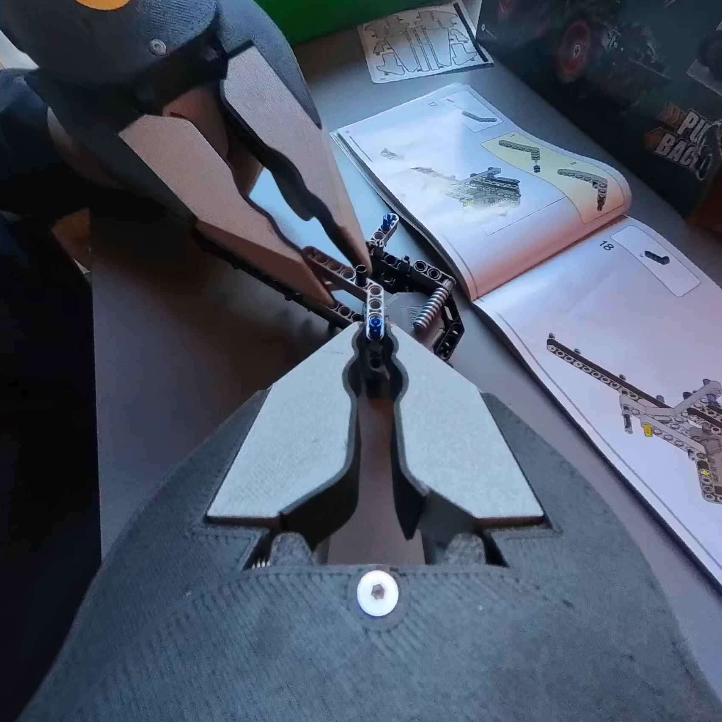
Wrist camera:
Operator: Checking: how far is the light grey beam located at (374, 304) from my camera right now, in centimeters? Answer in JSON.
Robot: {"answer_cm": 14.7}
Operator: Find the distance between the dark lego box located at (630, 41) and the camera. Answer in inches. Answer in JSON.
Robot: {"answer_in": 8.0}
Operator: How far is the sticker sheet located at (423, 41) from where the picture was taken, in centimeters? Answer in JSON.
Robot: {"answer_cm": 32.3}
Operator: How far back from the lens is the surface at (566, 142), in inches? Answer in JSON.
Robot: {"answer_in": 10.0}
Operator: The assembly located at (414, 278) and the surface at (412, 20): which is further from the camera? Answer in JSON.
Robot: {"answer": "surface at (412, 20)"}
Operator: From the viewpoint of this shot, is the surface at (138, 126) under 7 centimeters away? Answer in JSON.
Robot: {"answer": false}
